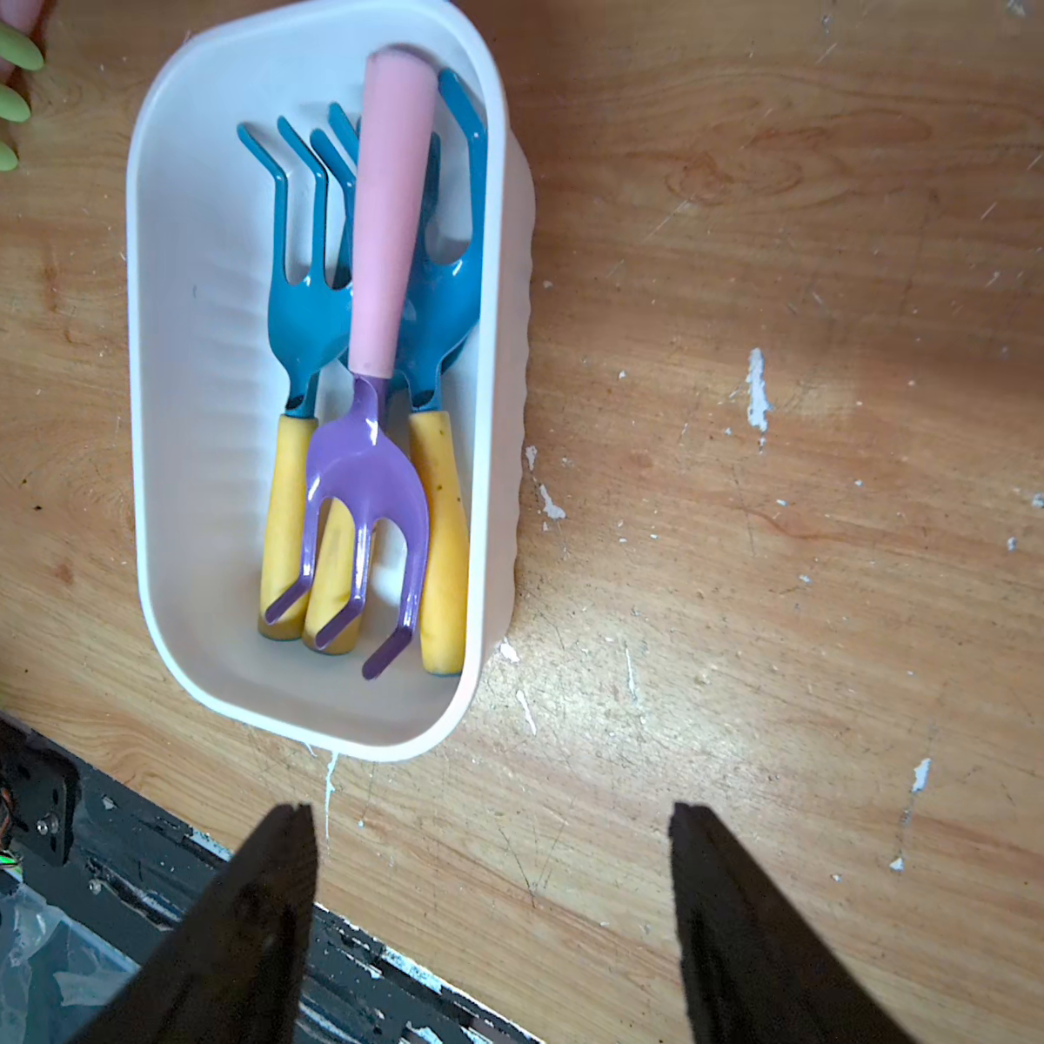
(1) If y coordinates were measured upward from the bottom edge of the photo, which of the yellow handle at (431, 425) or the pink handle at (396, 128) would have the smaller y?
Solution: the yellow handle
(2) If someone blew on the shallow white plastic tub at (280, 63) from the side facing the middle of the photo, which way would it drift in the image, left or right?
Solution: left
